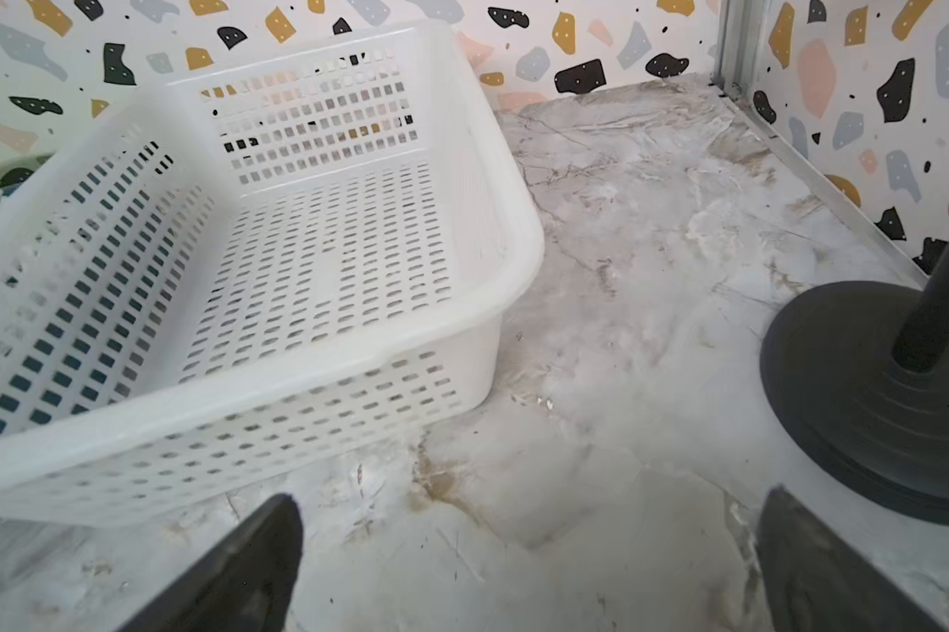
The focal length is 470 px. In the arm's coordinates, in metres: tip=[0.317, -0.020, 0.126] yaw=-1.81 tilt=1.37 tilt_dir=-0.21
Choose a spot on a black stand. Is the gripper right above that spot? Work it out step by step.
Black stand: pixel (911, 408)
Spot straight below the gripper: below the picture
Offset right in the picture ≈ 0.151 m
Offset up in the picture ≈ 0.077 m
Picture right, in the arm's axes = (cos(yaw), sin(yaw)) = (cos(-1.81), sin(-1.81)) = (-0.237, -0.972)
Picture up, in the arm's axes = (-sin(yaw), cos(yaw)) = (0.972, -0.237)
Move = offset right × picture right + offset up × picture up = 0.151 × (-0.237, -0.972) + 0.077 × (0.972, -0.237) = (0.039, -0.165) m
Goal = tip + move = (0.317, -0.020) + (0.039, -0.165) = (0.356, -0.185) m
Length of the move = √(0.039² + (-0.165)²) = 0.170 m
Lined up (within 0.02 m)? 0.170 ≥ 0.02, so no
